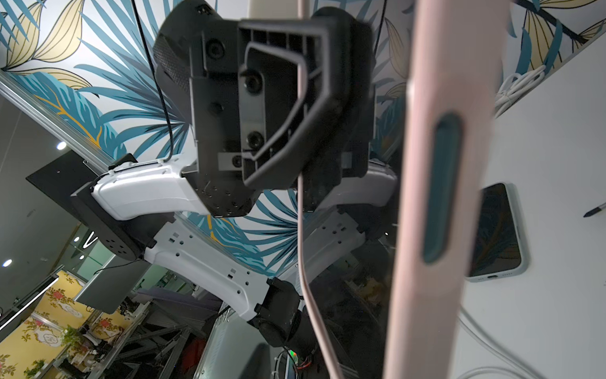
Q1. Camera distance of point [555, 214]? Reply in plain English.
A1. From the viewpoint of this photo, point [555, 214] is 32.5 centimetres away.

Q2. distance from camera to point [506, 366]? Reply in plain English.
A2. Relative to the camera, point [506, 366] sits at a depth of 26.3 centimetres.

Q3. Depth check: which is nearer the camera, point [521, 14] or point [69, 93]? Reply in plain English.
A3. Comparing how far point [521, 14] and point [69, 93] are from the camera, the nearer is point [521, 14].

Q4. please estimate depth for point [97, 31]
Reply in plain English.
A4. From the viewpoint of this photo, point [97, 31] is 59.2 centimetres away.

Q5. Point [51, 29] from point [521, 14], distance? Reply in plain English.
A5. Measured point to point, point [51, 29] and point [521, 14] are 96.9 centimetres apart.

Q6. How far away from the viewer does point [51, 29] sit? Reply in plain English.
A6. The estimated depth of point [51, 29] from the camera is 59.9 centimetres.

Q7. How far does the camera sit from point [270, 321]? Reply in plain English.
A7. Point [270, 321] is at a depth of 42.9 centimetres.

